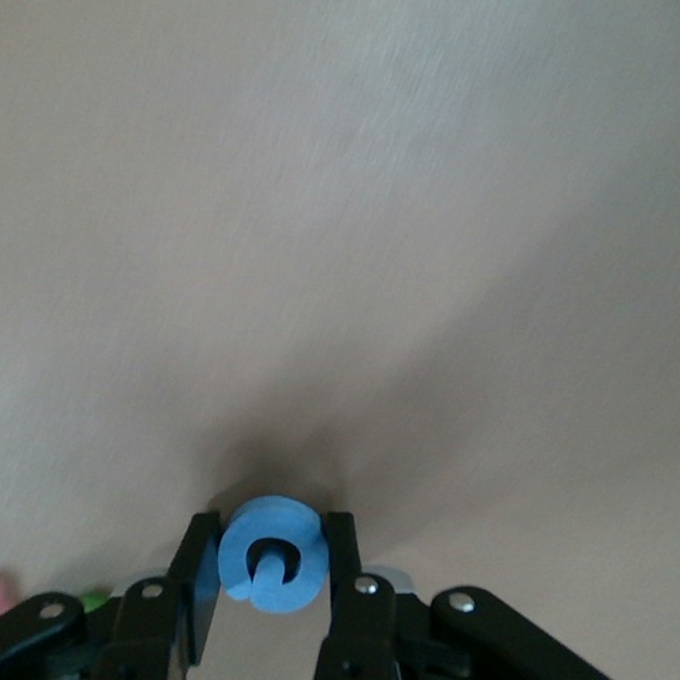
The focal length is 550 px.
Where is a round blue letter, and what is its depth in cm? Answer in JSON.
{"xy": [269, 557], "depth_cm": 14.7}
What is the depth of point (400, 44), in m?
0.15
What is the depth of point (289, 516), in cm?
14.4
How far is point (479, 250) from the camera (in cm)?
15.3
